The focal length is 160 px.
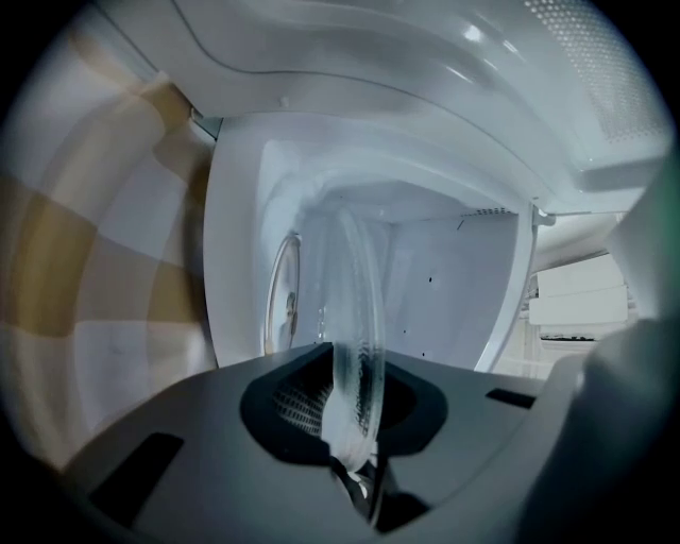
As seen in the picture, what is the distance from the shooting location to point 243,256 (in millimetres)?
69

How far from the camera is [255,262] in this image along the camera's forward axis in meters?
0.072

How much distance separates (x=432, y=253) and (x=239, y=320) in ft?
0.753

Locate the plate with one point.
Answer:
(356, 318)

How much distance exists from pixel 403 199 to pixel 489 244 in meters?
0.113

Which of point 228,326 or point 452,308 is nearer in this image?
point 228,326

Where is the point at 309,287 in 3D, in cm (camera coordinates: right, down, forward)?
(-6.7, 3.9, 33.9)

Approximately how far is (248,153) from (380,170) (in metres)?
0.071

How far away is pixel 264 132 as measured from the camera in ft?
0.186

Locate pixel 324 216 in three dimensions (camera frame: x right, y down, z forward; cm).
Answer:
(-3.2, -10.7, 31.1)

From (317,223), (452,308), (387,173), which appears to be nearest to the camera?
(387,173)

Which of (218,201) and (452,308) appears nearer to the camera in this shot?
(218,201)

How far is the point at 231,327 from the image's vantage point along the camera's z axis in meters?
0.075

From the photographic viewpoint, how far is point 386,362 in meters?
0.076

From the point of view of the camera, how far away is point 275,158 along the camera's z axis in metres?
0.068

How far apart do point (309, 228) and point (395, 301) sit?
0.226m

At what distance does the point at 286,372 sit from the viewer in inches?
2.59

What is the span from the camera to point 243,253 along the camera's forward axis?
69 millimetres
